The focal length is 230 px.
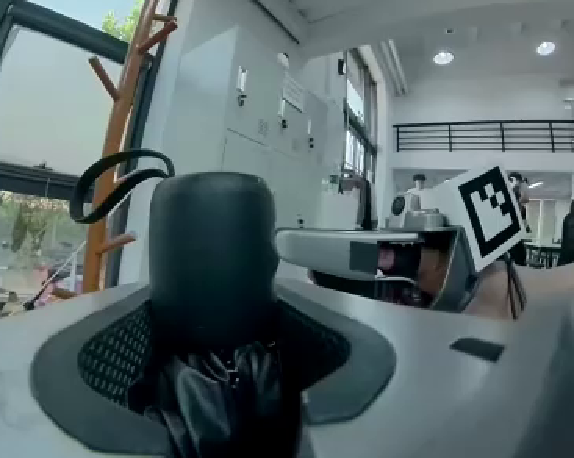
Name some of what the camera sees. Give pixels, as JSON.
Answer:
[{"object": "folded black fabric umbrella", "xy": [230, 430]}, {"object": "thick black cylinder handle", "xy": [213, 257]}, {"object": "thin black strap", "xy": [113, 183]}]

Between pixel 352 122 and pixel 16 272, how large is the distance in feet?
16.299

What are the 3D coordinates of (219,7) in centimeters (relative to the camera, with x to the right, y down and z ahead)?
(-33.2, -142.3, 105.7)

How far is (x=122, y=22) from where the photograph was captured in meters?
0.820

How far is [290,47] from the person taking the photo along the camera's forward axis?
5.849 feet

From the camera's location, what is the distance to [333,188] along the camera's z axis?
5.403 ft

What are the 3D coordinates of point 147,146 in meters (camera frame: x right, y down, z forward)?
(-0.707, -0.412, 1.017)

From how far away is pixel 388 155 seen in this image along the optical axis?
6.562 metres

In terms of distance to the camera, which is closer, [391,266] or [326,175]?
[391,266]

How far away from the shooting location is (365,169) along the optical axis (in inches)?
219.20

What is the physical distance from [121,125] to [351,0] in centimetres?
223.0

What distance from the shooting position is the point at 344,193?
3.074 metres

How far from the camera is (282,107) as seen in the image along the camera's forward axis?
3.361 feet

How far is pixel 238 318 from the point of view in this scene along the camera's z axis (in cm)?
8.9

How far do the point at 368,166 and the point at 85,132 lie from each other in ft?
19.704

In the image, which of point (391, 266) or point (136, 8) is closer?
point (391, 266)

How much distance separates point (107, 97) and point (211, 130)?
0.870 m
